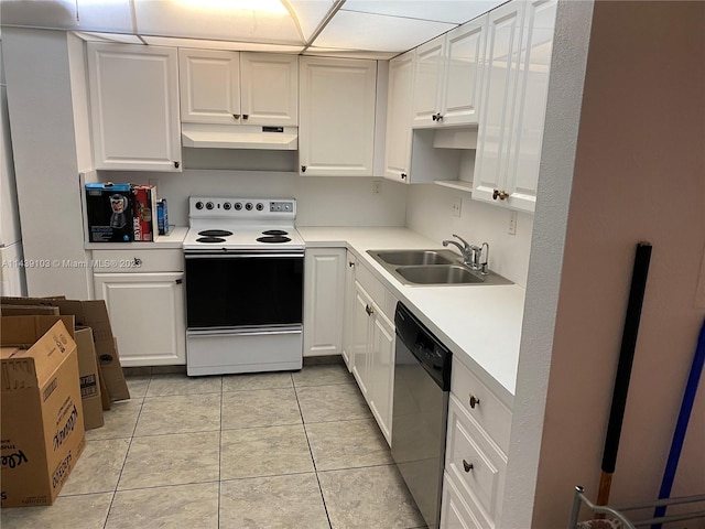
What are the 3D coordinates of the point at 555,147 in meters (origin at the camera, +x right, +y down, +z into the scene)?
(0.40, -0.23, 1.03)

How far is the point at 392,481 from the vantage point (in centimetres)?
241

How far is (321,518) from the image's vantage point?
216 centimetres

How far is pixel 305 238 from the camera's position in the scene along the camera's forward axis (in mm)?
3412

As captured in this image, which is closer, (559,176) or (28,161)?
(559,176)

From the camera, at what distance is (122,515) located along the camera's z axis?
214 cm

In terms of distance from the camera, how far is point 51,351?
7.49ft

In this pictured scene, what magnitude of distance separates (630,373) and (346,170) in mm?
2684

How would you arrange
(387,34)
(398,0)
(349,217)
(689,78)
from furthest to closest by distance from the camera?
1. (349,217)
2. (387,34)
3. (398,0)
4. (689,78)

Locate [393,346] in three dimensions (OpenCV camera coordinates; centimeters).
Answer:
(19, 37, 238)

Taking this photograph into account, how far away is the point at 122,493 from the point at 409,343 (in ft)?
4.65

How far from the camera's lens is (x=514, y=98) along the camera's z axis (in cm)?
192

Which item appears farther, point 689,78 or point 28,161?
point 28,161

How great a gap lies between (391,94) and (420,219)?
0.89 metres

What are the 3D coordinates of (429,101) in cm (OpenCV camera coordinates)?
(41, -86, 277)

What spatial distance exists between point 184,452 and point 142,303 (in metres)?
1.03

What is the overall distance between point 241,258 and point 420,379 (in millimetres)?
1572

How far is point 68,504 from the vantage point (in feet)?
7.20

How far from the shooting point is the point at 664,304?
1091 mm

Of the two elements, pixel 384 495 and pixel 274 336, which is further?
pixel 274 336

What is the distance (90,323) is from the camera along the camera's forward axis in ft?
9.24

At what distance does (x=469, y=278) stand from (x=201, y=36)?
1.97m

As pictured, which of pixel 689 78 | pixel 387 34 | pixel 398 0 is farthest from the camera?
pixel 387 34
